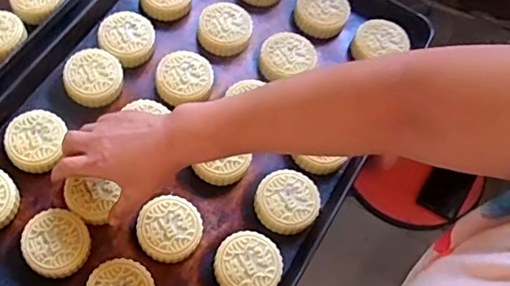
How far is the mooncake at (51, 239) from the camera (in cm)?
54.4
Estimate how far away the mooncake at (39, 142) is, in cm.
59.3
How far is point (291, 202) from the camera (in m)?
0.573
